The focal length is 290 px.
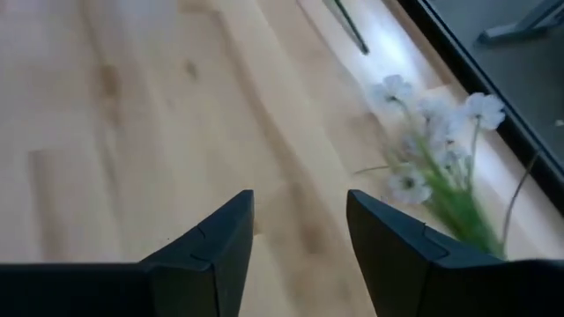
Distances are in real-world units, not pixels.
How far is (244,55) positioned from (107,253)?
0.649ft

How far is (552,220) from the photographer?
0.264 meters

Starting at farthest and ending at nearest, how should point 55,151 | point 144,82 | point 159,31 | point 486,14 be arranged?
point 486,14 → point 159,31 → point 144,82 → point 55,151

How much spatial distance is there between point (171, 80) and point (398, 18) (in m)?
0.276

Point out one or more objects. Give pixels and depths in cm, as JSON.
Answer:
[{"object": "pale spray", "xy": [432, 158], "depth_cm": 24.6}, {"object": "counter", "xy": [132, 131], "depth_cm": 21.9}]

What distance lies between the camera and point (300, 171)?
234mm

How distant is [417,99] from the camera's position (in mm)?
294

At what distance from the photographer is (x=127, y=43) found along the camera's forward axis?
25.1 cm

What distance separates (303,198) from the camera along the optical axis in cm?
22.5

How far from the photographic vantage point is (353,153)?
25.2 centimetres

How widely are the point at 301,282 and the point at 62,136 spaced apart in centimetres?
20.2

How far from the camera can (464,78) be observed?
12.37 inches

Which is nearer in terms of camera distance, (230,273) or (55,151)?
(230,273)

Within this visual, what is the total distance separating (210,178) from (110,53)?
0.466 ft

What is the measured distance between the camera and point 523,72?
173.1 centimetres

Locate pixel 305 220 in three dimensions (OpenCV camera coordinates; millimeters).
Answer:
(19, 49, 218)

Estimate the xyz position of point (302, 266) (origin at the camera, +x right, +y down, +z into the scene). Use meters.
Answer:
(0.016, 0.079, 0.204)

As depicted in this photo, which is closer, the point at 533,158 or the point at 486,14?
the point at 533,158
